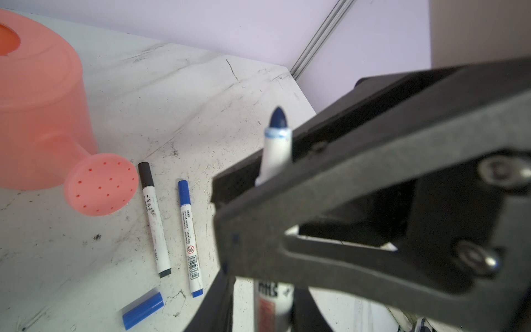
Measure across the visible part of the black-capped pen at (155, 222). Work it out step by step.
Real span ≈ 13.7 cm
Edges: (144, 162), (165, 276)
Span in the image = √((165 − 144)² + (276 − 162)²) = 116 px
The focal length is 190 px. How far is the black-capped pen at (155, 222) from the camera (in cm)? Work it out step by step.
Distance from the camera = focal length × real span / span in the image = 190 × 13.7 / 116 = 22.4 cm
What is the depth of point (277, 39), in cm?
56.6
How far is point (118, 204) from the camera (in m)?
0.141
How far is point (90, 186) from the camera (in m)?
0.123
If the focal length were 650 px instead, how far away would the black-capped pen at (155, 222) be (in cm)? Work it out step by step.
Distance from the camera = focal length × real span / span in the image = 650 × 13.7 / 116 = 76.8 cm
